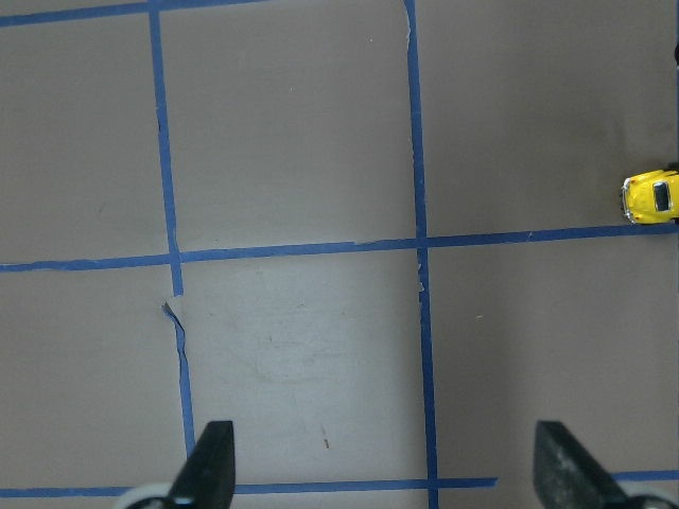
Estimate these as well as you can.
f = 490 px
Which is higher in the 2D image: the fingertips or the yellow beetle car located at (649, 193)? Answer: The yellow beetle car located at (649, 193).
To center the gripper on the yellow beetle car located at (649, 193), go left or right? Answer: Right.
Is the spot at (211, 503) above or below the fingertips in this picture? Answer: Below.
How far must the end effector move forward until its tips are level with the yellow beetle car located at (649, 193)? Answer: Around 276 millimetres.
